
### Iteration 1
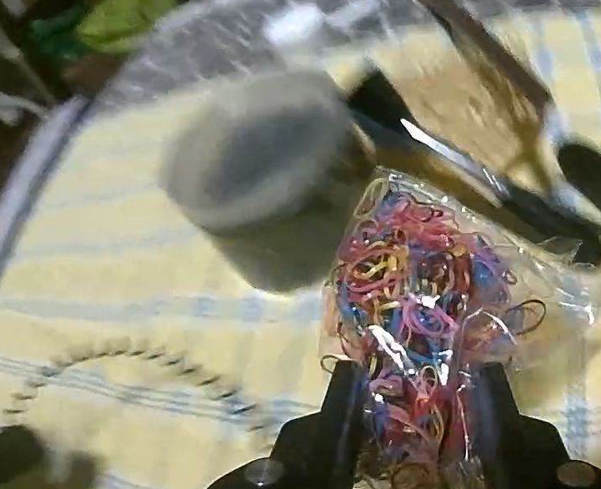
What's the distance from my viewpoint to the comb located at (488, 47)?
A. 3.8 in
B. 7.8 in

B.

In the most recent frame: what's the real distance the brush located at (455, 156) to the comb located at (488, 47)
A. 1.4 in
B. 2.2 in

B.


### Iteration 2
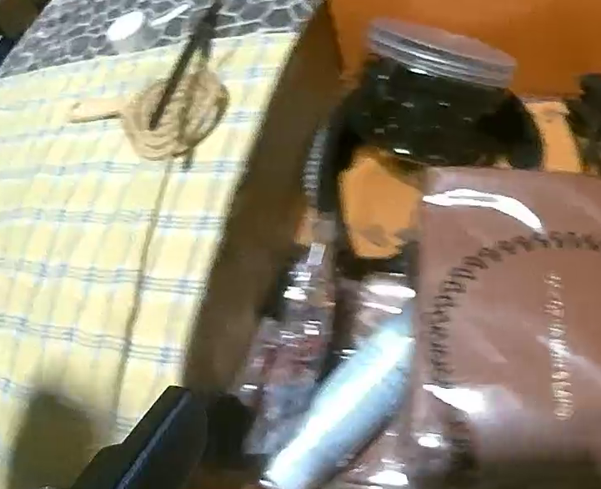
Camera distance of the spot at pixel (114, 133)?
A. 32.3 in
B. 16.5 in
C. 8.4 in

B.

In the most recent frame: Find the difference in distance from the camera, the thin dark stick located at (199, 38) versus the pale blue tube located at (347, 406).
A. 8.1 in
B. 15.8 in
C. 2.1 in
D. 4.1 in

A.

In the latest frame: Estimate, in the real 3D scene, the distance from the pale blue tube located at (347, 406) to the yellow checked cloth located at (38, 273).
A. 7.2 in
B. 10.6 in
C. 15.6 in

B.

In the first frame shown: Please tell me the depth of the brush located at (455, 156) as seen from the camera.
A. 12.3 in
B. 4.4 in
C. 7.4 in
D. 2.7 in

C.

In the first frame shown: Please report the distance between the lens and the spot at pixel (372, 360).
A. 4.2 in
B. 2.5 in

A.

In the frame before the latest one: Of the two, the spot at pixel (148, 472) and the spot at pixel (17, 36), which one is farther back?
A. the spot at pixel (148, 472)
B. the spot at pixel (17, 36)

B.

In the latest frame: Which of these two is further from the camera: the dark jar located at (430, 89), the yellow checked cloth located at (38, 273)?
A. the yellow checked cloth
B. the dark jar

A.

